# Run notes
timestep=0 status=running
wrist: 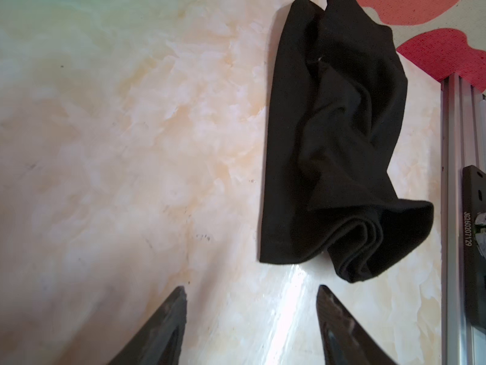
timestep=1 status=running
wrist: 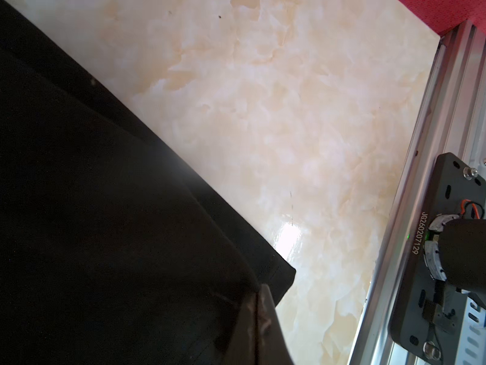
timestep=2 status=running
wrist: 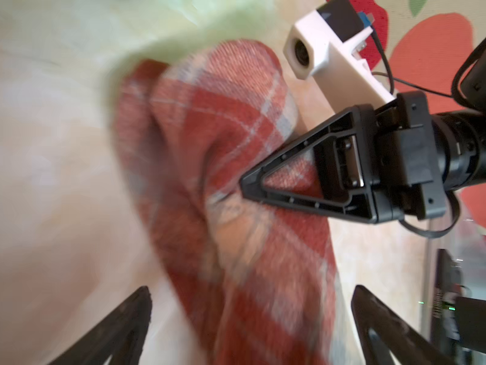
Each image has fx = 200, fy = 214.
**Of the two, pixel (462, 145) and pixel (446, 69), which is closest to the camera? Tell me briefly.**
Pixel (462, 145) is nearer.

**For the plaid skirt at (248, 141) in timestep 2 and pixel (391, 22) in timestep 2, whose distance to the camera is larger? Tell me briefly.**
Pixel (391, 22) in timestep 2 is more distant.

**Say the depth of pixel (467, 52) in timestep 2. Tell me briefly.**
The depth is 329 mm.

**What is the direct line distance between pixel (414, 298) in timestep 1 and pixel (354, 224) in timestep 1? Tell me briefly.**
It comes to 84 mm.

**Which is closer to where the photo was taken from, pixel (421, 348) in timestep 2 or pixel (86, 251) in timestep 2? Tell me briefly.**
The closer one is pixel (421, 348) in timestep 2.

